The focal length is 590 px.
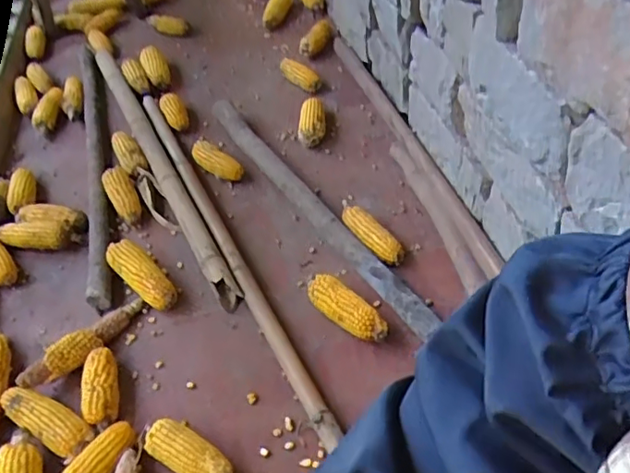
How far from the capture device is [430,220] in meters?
1.09

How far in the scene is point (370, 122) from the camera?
133.9 centimetres

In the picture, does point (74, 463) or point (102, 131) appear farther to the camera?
point (102, 131)

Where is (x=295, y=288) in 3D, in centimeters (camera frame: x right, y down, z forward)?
(-3.5, 9.2, 104.2)

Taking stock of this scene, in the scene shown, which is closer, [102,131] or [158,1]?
[102,131]

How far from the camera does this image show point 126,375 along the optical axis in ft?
3.19

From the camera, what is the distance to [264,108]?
1.47 metres

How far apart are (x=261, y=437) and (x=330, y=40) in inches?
40.81

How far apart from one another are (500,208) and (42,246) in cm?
89.1

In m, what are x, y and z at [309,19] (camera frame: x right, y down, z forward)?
(-0.015, -0.638, 1.743)

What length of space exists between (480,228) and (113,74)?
112.0 cm

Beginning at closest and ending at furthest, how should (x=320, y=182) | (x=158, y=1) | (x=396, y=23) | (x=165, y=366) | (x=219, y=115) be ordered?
1. (x=165, y=366)
2. (x=396, y=23)
3. (x=320, y=182)
4. (x=219, y=115)
5. (x=158, y=1)

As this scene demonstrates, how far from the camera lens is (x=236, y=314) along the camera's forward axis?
1.03m

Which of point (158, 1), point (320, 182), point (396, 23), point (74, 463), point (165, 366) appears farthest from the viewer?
point (158, 1)

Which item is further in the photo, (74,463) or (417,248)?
(417,248)

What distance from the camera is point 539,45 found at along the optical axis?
2.084ft

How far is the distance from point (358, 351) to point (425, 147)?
16.40 inches

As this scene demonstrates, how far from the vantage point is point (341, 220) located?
3.573 feet

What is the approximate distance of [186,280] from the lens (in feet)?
3.58

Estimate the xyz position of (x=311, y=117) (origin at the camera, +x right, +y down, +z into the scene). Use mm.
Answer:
(-7, -266, 1326)

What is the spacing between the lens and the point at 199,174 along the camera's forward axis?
130.5 centimetres

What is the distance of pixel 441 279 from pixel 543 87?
0.42 meters

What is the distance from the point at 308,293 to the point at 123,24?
127.6cm
